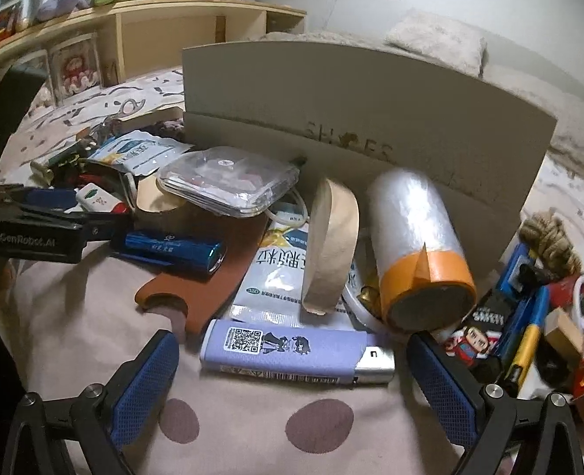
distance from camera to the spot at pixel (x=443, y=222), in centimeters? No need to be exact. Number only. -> 11
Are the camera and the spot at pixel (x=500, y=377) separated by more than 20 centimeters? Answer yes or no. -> No
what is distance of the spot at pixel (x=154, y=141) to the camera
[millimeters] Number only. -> 216
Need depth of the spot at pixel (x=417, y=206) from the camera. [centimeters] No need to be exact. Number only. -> 11
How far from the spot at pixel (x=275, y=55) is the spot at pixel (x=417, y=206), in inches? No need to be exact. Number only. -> 6
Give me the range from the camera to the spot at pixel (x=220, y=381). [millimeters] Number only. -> 93
